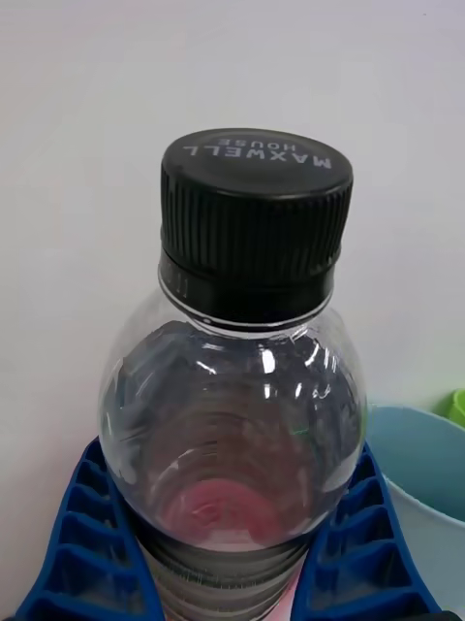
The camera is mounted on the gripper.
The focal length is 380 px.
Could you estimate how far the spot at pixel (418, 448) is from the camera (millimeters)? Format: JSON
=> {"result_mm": 434}
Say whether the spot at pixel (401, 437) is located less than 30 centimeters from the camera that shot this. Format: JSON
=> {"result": false}
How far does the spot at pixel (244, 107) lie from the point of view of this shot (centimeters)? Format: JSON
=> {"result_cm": 25.4}
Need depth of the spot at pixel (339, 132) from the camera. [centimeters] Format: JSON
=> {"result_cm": 28.8}
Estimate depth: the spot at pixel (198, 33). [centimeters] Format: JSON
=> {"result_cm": 22.8}
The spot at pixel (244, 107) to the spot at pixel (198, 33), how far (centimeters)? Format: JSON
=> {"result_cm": 5.0}
